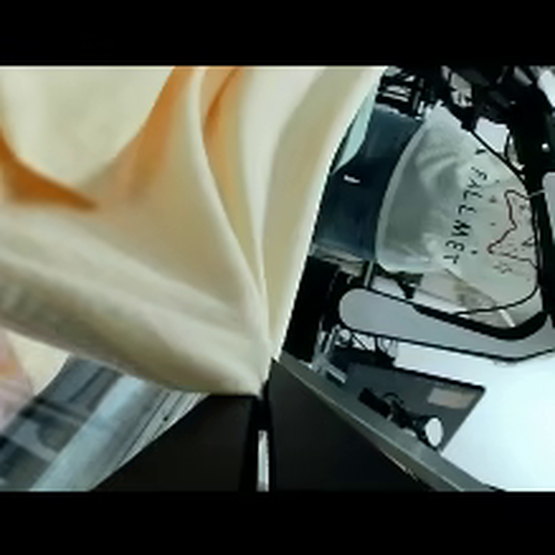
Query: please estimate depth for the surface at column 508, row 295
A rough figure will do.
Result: 134 cm
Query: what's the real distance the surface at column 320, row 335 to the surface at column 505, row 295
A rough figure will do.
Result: 70 cm
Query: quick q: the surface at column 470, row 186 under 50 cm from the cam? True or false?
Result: false
